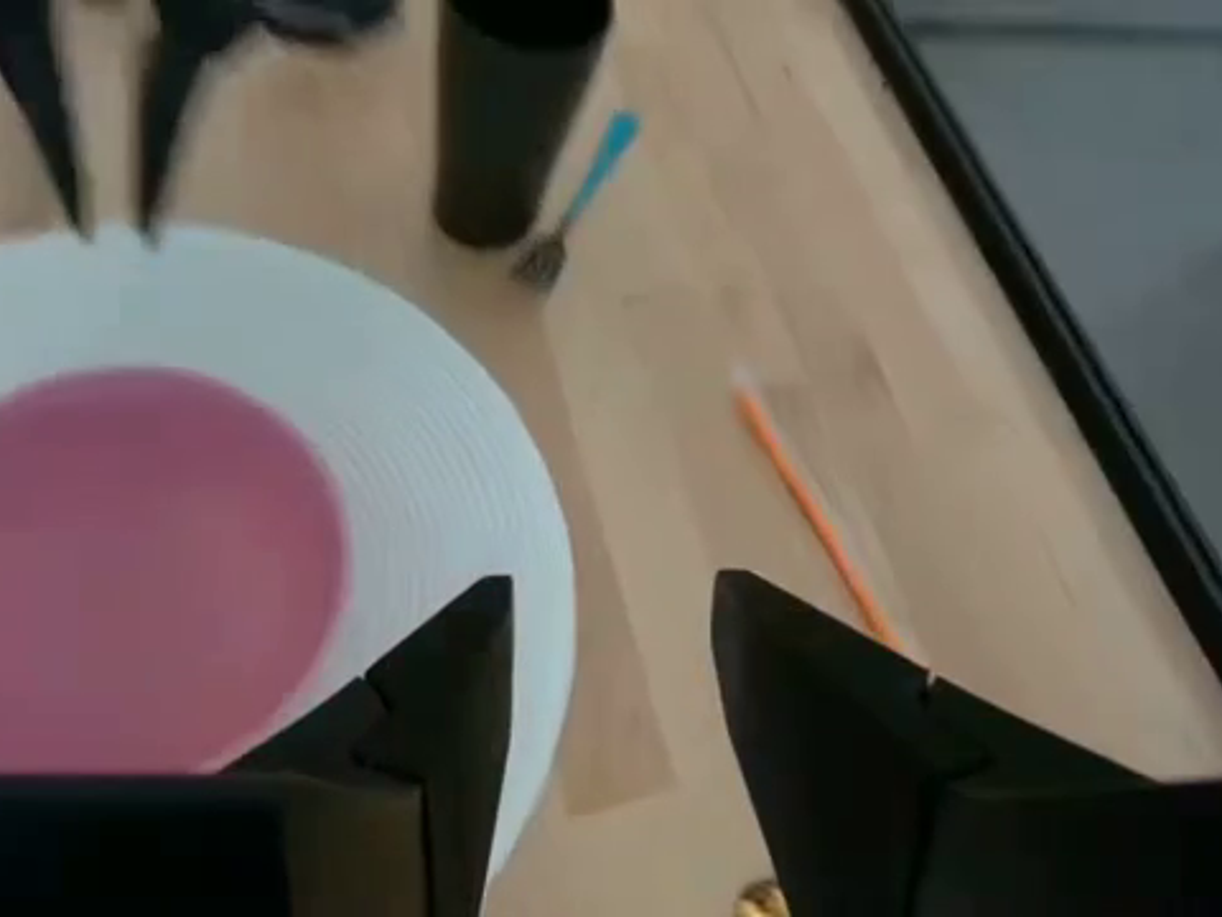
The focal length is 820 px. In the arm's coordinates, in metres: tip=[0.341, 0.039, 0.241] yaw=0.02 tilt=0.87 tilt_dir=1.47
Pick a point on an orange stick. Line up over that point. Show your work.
Orange stick: at (808, 513)
Where the gripper would land: (467, 806)
Error right in the picture ≈ 0.163 m
Error up in the picture ≈ 0.139 m
Picture right, in the arm's axes = (cos(yaw), sin(yaw)) = (cos(0.02), sin(0.02)) = (1.000, 0.020)
Picture up, in the arm's axes = (-sin(yaw), cos(yaw)) = (-0.020, 1.000)
Move = error right × picture right + error up × picture up = 0.163 × (1.000, 0.020) + 0.139 × (-0.020, 1.000) = (0.160, 0.142) m
Goal = tip + move = (0.341, 0.039) + (0.160, 0.142) = (0.501, 0.181) m
Length of the move = √(0.160² + 0.142²) = 0.214 m
Lined up already (within 0.02 m)? 0.214 ≥ 0.02, so no
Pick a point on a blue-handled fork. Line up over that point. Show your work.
Blue-handled fork: at (576, 199)
Where the gripper would land: (467, 806)
Error right in the picture ≈ 0.048 m
Error up in the picture ≈ 0.321 m
Picture right, in the arm's axes = (cos(yaw), sin(yaw)) = (cos(0.02), sin(0.02)) = (1.000, 0.020)
Picture up, in the arm's axes = (-sin(yaw), cos(yaw)) = (-0.020, 1.000)
Move = error right × picture right + error up × picture up = 0.048 × (1.000, 0.020) + 0.321 × (-0.020, 1.000) = (0.042, 0.322) m
Goal = tip + move = (0.341, 0.039) + (0.042, 0.322) = (0.383, 0.361) m
Length of the move = √(0.042² + 0.322²) = 0.325 m
Lined up already (within 0.02 m)? 0.325 ≥ 0.02, so no
